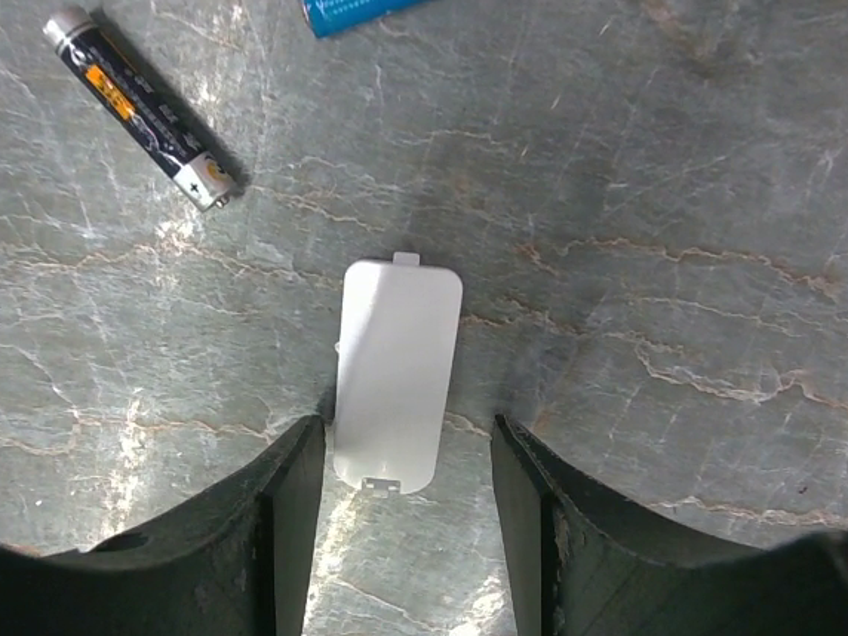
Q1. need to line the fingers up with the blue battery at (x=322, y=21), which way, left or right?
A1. left

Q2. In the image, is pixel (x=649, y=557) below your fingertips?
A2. yes

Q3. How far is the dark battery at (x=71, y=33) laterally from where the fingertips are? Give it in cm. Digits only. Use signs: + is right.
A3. -6.1

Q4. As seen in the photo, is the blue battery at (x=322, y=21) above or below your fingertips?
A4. above

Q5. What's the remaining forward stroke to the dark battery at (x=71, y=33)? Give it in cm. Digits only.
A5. 3.4

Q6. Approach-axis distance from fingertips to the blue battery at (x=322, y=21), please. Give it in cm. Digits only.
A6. 3.2

